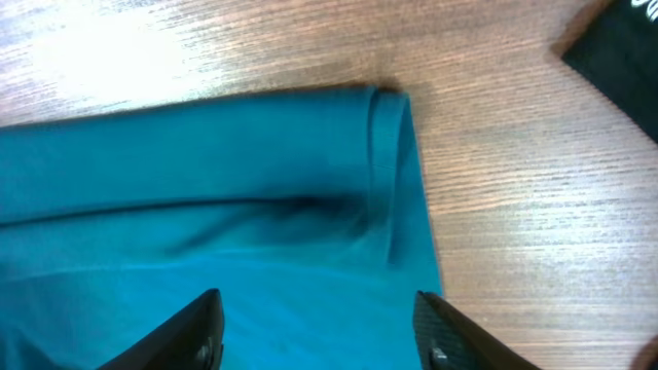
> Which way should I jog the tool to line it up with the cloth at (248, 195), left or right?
Left.
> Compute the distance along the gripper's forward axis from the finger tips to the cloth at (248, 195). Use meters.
About 0.119 m.
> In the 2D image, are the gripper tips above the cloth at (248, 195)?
No.
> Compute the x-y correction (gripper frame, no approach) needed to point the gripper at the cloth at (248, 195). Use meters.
Left 0.050 m and down 0.025 m.
